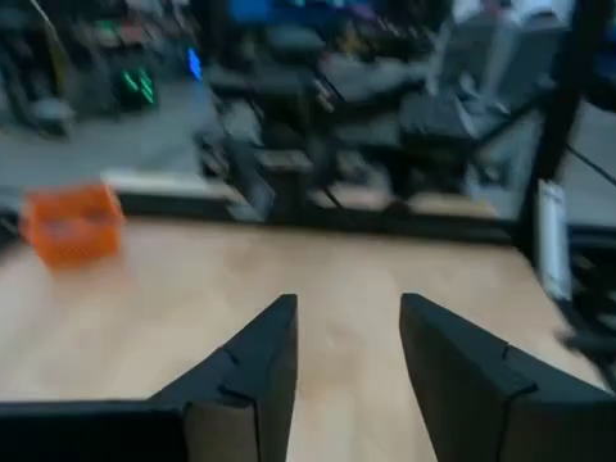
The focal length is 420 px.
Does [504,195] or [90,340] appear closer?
[90,340]

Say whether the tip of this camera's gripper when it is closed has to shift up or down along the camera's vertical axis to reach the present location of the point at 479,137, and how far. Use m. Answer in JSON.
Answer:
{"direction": "up", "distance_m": 0.149}

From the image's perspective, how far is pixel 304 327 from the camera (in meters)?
0.46

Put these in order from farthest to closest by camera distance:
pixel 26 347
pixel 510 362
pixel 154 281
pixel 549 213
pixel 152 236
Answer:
pixel 152 236
pixel 549 213
pixel 154 281
pixel 26 347
pixel 510 362

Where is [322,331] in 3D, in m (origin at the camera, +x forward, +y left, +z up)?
(0.449, -0.016, -0.109)

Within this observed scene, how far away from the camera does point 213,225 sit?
2.171 ft

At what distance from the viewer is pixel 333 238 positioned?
636mm

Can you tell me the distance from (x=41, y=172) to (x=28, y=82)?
133.1 cm

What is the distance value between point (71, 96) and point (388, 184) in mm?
4354

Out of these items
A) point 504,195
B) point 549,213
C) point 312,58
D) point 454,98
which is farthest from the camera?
point 454,98

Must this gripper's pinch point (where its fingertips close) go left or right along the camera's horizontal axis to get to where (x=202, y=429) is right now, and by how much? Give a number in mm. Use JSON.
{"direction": "left", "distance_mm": 21}

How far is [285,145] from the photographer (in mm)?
445

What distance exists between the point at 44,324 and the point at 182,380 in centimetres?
47.2

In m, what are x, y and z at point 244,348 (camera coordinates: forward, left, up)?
(0.074, 0.011, -0.021)

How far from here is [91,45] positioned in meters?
4.17

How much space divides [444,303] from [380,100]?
667 mm

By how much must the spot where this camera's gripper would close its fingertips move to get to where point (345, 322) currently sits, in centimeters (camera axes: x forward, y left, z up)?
(35.4, -3.2, -8.2)

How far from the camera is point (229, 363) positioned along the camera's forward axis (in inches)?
2.68

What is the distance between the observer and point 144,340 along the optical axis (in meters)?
0.43

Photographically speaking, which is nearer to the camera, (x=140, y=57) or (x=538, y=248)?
(x=538, y=248)

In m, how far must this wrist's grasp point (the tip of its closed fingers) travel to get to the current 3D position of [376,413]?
0.29

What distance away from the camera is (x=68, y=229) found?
527 mm

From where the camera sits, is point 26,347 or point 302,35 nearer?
point 26,347

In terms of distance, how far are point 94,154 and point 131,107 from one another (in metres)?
1.37

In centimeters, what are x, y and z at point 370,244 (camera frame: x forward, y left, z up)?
(62.4, -9.3, -2.0)

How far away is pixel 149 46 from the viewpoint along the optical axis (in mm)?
4676

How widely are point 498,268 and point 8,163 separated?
12.539 feet
